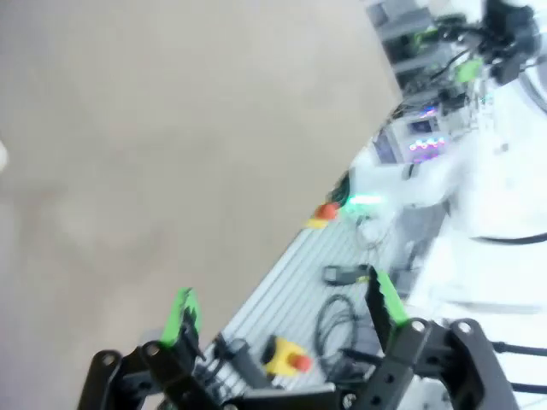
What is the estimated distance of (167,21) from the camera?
0.369m

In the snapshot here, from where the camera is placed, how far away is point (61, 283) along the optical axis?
28.8 centimetres

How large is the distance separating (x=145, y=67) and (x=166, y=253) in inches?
9.75

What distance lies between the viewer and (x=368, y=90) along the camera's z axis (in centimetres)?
72.5

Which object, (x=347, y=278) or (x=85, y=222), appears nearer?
(x=85, y=222)

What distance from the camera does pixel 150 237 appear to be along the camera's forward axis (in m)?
0.367

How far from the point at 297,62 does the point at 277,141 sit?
0.174m

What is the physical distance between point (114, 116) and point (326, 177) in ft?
1.315

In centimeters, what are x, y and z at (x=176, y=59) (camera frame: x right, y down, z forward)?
(-13.7, -21.0, 38.3)

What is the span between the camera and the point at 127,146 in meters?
0.345

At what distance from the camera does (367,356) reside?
0.628 m

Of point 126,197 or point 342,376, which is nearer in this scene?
point 126,197

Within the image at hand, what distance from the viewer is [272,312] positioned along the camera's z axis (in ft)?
2.244

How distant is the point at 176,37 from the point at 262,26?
0.586ft

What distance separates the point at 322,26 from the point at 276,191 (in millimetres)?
404

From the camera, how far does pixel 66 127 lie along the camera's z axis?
0.292 m

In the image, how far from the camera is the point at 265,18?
0.491 meters

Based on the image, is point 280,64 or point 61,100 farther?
point 280,64

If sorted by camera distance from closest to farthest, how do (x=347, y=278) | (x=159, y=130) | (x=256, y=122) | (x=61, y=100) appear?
(x=61, y=100) → (x=159, y=130) → (x=256, y=122) → (x=347, y=278)

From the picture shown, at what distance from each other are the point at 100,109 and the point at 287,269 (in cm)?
53.3

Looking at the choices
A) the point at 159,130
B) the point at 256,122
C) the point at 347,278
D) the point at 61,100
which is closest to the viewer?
the point at 61,100

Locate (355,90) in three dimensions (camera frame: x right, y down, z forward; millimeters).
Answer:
(194, -285, 683)

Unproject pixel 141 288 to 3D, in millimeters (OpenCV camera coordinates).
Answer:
(-167, 98, 355)
